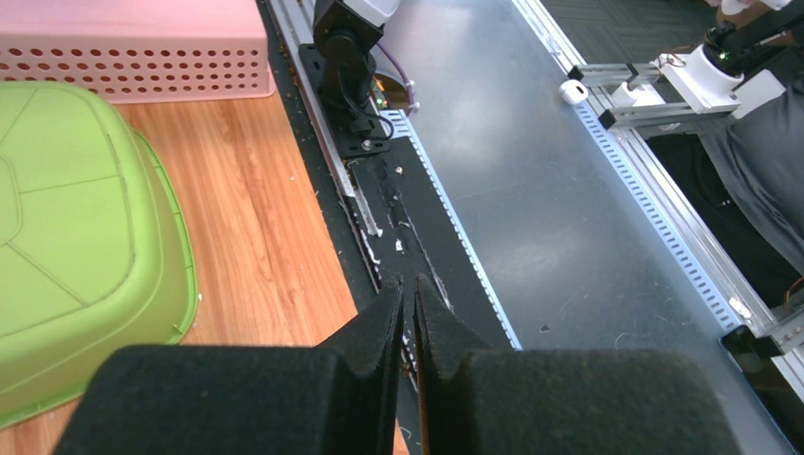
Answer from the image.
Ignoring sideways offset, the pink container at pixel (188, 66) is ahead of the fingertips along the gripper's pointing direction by two hundred ninety-eight millimetres.
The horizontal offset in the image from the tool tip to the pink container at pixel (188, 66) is two hundred twenty-five millimetres left.
